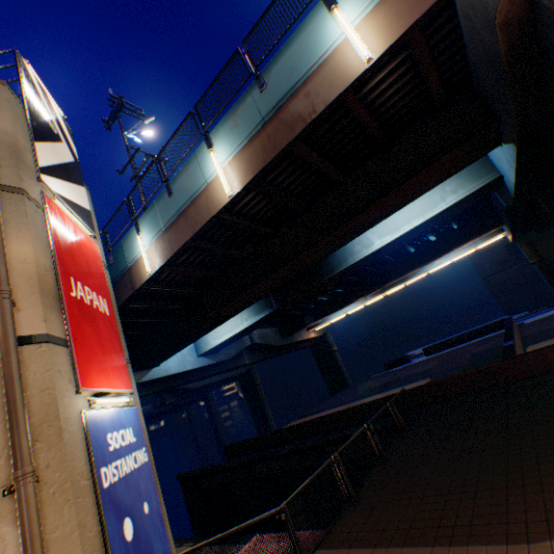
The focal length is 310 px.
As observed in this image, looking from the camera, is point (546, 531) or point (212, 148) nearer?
point (546, 531)

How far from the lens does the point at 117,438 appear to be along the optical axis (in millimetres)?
5997

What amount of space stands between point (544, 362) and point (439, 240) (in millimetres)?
14184

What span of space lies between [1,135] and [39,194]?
1.23 metres

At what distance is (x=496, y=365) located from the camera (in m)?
12.5

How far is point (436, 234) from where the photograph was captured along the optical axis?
24.3 meters

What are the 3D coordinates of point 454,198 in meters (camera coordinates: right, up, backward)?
(7.92, 3.48, -13.86)

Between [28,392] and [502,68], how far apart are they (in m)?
10.3

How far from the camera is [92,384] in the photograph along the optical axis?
580cm

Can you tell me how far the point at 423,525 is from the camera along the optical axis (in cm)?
601

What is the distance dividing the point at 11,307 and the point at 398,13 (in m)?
9.32

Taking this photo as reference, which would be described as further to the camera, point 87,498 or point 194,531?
point 194,531

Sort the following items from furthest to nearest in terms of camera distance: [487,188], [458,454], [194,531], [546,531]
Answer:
[194,531] → [487,188] → [458,454] → [546,531]

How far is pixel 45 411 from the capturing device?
14.8 ft

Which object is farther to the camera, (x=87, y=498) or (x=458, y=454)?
(x=458, y=454)

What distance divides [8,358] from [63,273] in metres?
2.37

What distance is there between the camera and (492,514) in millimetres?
5527

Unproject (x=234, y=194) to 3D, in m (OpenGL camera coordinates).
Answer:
(-1.32, 2.58, -9.64)

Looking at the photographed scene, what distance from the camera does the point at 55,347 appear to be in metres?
5.12

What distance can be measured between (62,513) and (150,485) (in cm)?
303

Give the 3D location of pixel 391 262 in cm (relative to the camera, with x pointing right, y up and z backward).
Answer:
(971, 121, -2618)

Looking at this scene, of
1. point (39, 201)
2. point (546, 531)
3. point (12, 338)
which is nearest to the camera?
point (12, 338)

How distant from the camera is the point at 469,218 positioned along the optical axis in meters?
23.1
